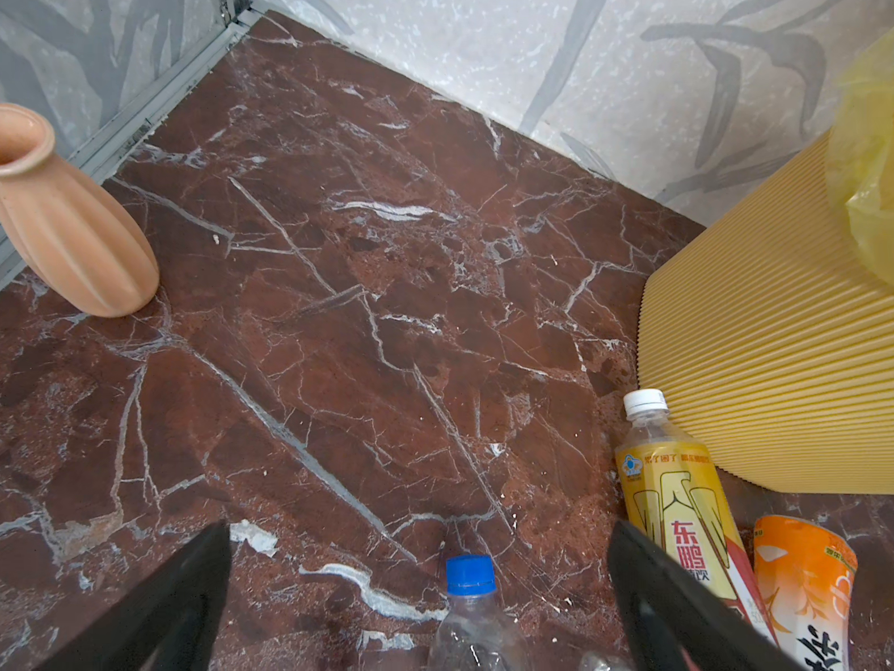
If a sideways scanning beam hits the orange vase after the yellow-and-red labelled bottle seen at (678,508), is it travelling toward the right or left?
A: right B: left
B

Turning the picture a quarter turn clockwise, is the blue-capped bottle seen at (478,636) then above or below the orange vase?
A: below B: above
A

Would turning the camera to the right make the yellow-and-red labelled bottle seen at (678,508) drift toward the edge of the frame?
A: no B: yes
A

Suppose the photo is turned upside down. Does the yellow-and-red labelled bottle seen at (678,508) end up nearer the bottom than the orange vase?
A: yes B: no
B

